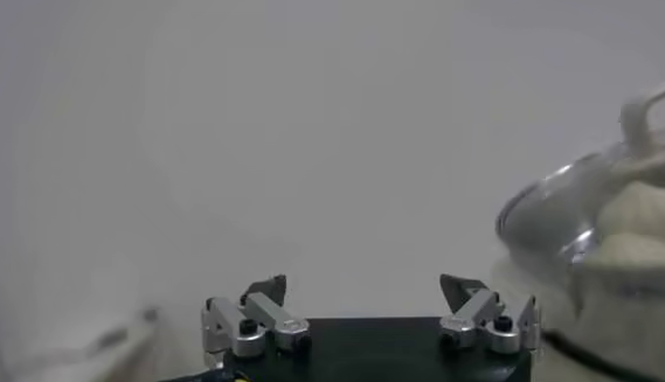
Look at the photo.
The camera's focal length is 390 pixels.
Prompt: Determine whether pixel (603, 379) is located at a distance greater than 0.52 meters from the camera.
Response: No

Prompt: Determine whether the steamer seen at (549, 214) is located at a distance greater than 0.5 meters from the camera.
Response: No

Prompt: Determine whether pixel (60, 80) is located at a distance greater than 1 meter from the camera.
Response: No

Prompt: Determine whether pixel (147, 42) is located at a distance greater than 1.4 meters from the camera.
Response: No

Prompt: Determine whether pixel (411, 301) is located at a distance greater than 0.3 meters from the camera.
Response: Yes

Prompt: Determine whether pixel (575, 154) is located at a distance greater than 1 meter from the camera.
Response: No

